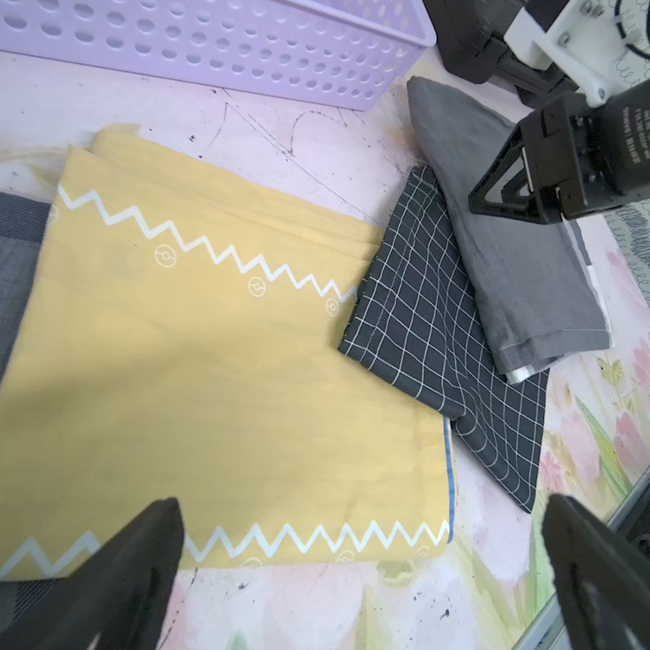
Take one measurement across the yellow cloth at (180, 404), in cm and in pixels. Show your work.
Real span ≈ 20.1 cm
Edge pixels: (166, 149), (190, 566)
Span in pixels = √((190 − 166)² + (566 − 149)²) = 418 px
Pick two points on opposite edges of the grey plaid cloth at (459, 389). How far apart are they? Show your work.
Real span ≈ 21.3 cm
Edge pixels: (380, 250), (529, 511)
Span in pixels = √((529 − 380)² + (511 − 250)²) = 301 px
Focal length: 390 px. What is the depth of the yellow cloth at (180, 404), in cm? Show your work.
Depth = focal length × real span ÷ span in pixels = 390 × 20.1 ÷ 418 = 18.8 cm
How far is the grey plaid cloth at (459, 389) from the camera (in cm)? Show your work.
Depth = focal length × real span ÷ span in pixels = 390 × 21.3 ÷ 301 = 27.6 cm
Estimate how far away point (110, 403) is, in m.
0.17
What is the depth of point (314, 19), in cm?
25.1
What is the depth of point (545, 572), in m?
0.29
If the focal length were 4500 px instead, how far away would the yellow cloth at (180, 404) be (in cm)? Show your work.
Depth = focal length × real span ÷ span in pixels = 4500 × 20.1 ÷ 418 = 216.4 cm
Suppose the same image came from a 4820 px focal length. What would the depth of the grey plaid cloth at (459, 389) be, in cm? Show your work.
Depth = focal length × real span ÷ span in pixels = 4820 × 21.3 ÷ 301 = 341.1 cm
